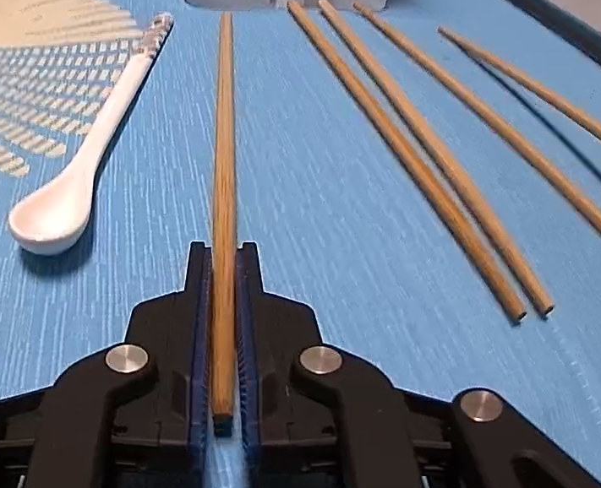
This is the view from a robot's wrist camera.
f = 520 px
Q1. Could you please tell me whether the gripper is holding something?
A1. Yes, the gripper has a wooden stick between its jaws.

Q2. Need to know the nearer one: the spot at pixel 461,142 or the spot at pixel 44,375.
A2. The spot at pixel 44,375.

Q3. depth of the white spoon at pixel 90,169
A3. 6.3 inches.

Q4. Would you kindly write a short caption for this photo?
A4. A gripper picks up a chopstick beside a white spoon and other chopsticks.

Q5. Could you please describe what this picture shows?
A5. A black gripper holds a wooden chopstick above a blue surface, with more chopsticks to the right and a white spoon to the left.

